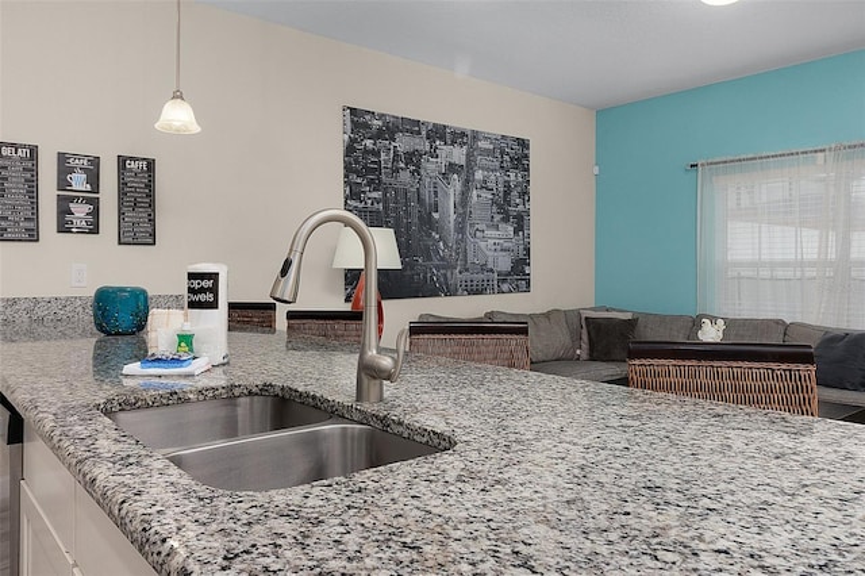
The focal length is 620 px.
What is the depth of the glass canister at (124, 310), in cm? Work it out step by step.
Opposite edges: (92, 310), (149, 310)
True size ≈ 19.8 cm
Size in the image = 149 - 92 = 57 px
Distance from the camera = focal length × true size / size in the image = 620 × 19.8 / 57 = 215.4 cm
